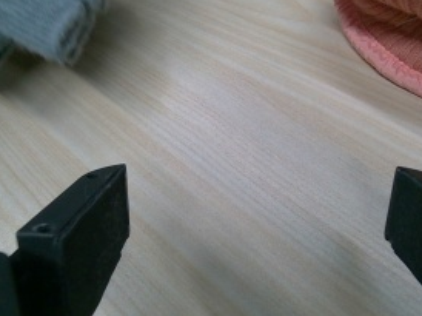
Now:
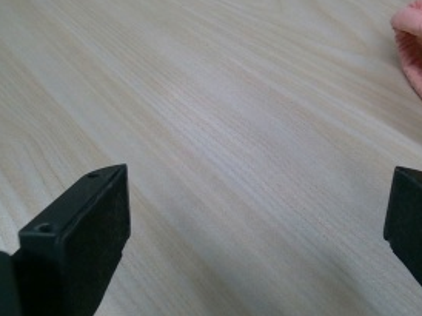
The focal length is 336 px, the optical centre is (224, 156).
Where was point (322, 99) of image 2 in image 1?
[267, 67]
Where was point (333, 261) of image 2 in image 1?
[281, 218]
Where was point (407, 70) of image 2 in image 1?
[347, 31]
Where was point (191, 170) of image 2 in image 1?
[141, 146]
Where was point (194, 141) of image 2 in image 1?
[143, 118]
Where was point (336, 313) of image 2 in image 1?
[285, 266]
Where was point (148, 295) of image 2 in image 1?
hidden
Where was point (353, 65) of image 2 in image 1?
[296, 32]
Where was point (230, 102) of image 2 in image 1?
[177, 78]
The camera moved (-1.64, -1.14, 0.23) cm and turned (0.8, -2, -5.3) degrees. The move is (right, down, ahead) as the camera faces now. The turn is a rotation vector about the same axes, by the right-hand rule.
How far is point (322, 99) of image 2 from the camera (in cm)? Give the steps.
Match in image 1: (267, 67)
Lens distortion: small
Corrected for the turn = (267, 67) rotated by (-0.8, 2, 5.3) degrees = (287, 76)
Disparity in x = 287 - 322 = -35 px
Pixels from centre = 287 - 224 = 63 px
Depth = (focal length × move right - pixels from centre × move ahead) / disparity = (336 × (-1.64) - 63 × 0.23) / (-35) = (-551.04 - 14.49) / (-35) = -565.53 / (-35) = 16.2 cm
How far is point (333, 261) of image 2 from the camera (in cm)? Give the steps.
Match in image 1: (281, 218)
Lens distortion: small
Corrected for the turn = (281, 218) rotated by (-0.8, 2, 5.3) degrees = (287, 229)
Disparity in x = 287 - 333 = -46 px
Pixels from centre = 287 - 224 = 63 px
Depth = (focal length × move right - pixels from centre × move ahead) / disparity = (336 × (-1.64) - 63 × 0.23) / (-46) = (-551.04 - 14.49) / (-46) = -565.53 / (-46) = 12.3 cm
